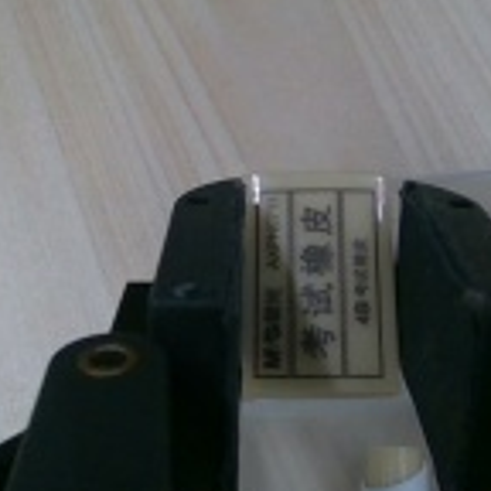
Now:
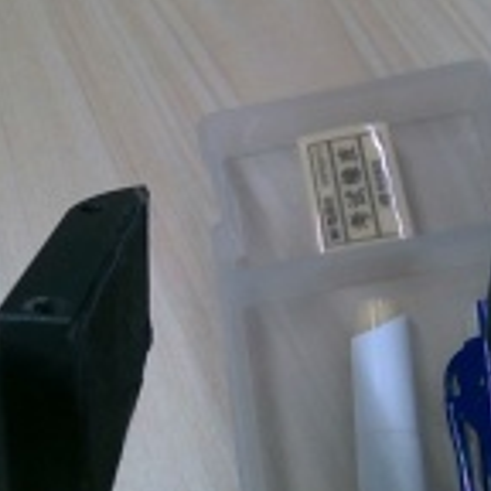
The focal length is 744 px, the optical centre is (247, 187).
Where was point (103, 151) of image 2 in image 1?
[74, 202]
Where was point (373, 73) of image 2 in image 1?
[399, 145]
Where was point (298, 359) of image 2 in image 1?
out of view
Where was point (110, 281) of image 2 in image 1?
on the gripper
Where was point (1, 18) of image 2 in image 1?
out of view
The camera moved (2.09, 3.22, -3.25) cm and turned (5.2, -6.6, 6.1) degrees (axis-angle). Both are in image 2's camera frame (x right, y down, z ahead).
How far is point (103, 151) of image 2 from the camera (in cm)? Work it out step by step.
In image 1: (74, 202)
Lens distortion: small
Corrected for the turn = (74, 202) rotated by (-5.2, 6.6, -6.1) degrees = (167, 282)
Shift in y = 282 - 151 = 131 px
Pixels from centre = 282 - 187 = 95 px
Depth = (focal length × move down - pixels from centre × move ahead) / shift = (744 × 3.22 - 95 × (-3.25)) / 131 = (2395.68 - (-308.75)) / 131 = 2704.43 / 131 = 20.6 cm
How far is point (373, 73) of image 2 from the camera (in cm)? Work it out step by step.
In image 1: (399, 145)
Lens distortion: small
Corrected for the turn = (399, 145) rotated by (-5.2, 6.6, -6.1) degrees = (488, 191)
Shift in y = 191 - 73 = 118 px
Pixels from centre = 191 - 187 = 4 px
Depth = (focal length × move down - pixels from centre × move ahead) / shift = (744 × 3.22 - 4 × (-3.25)) / 118 = (2395.68 - (-13)) / 118 = 2408.68 / 118 = 20.4 cm
